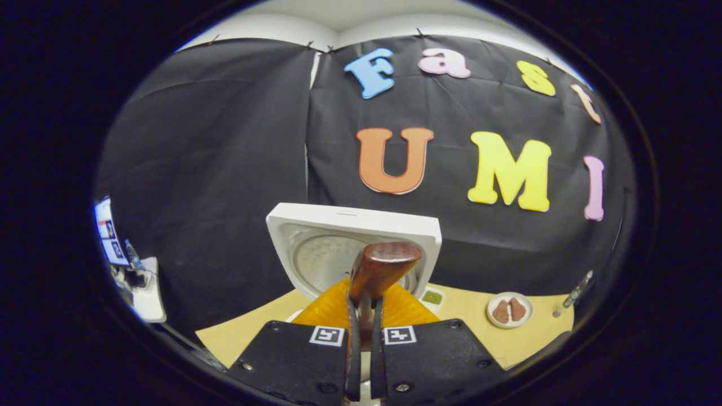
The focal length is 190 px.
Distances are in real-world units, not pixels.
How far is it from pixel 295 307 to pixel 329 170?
0.624 m

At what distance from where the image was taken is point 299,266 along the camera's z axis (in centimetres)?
24.1

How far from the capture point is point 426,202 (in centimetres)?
66.4

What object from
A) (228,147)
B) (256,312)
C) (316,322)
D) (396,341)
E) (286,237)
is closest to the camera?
(396,341)

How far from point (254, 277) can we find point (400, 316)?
99.3cm

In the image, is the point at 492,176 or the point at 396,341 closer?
the point at 396,341

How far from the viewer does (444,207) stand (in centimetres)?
63.4

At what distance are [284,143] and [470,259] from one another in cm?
94.9

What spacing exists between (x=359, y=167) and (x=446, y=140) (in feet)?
1.250

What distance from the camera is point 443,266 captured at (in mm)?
644

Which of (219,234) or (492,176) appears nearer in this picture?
(492,176)

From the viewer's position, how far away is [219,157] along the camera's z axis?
62.0cm

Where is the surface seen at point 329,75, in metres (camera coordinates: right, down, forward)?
(-0.169, -0.772, 0.692)

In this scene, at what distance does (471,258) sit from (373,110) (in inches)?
32.00

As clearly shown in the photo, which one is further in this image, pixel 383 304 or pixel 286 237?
pixel 286 237

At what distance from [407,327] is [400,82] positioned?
3.019 feet

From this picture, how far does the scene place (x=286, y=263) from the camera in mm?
236

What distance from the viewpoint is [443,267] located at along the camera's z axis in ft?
2.114

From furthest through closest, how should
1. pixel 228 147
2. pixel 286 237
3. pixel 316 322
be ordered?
pixel 228 147
pixel 286 237
pixel 316 322

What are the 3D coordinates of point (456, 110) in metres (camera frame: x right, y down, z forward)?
(0.377, -0.435, 0.559)

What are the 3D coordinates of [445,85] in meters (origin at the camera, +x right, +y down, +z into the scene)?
(0.357, -0.586, 0.548)

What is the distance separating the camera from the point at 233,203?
69.7cm

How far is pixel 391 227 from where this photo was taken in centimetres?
18.5
